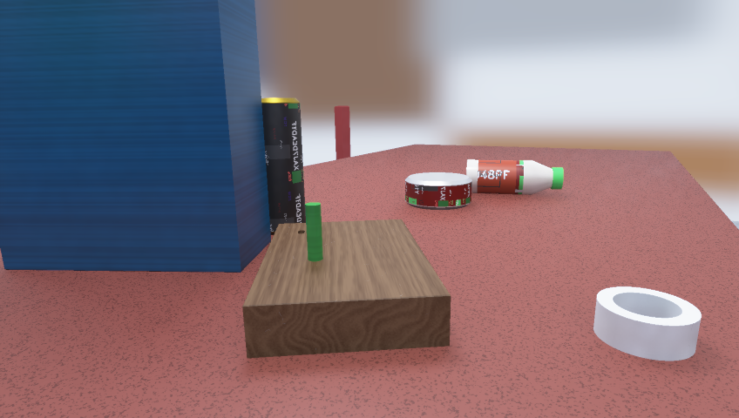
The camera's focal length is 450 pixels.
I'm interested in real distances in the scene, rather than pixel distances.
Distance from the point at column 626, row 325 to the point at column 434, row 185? 326 mm.
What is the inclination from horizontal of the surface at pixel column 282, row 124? 90°.
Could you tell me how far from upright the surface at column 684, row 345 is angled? 0°.
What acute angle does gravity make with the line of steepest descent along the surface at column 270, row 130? 0°.
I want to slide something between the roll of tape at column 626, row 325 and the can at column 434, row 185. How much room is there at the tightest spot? 287 mm.
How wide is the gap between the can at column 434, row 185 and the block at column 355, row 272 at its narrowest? 161 mm.
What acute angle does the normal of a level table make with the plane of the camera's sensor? 13°.
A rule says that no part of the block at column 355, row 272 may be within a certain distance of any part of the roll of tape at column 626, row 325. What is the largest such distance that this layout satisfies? 82 mm.
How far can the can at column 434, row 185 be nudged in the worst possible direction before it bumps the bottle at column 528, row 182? 23 mm.
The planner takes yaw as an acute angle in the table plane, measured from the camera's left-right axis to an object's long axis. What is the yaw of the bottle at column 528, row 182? 15°.
